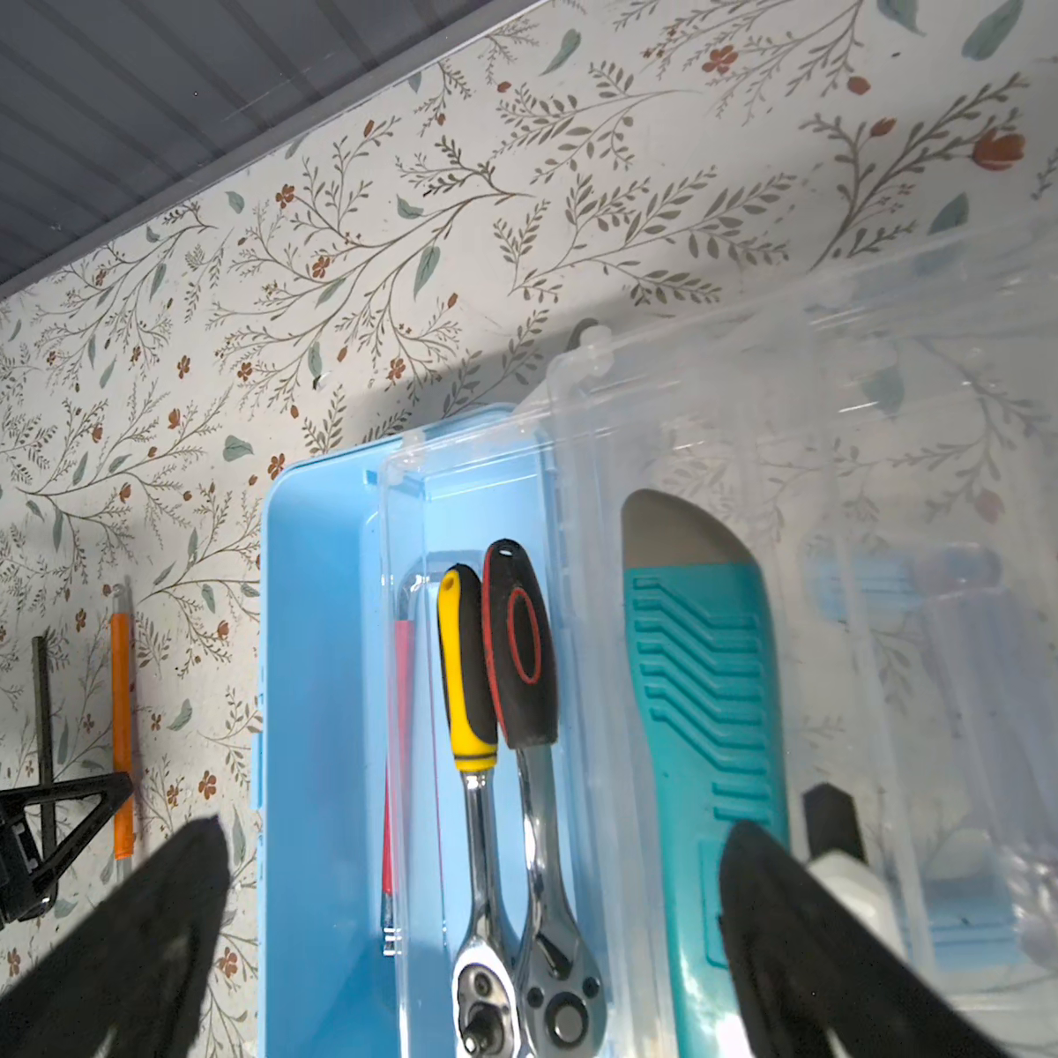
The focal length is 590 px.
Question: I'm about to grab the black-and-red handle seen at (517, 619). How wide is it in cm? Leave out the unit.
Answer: 2.2

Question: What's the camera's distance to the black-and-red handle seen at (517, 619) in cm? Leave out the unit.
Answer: 20.0

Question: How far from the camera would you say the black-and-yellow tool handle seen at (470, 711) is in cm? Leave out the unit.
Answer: 20.4

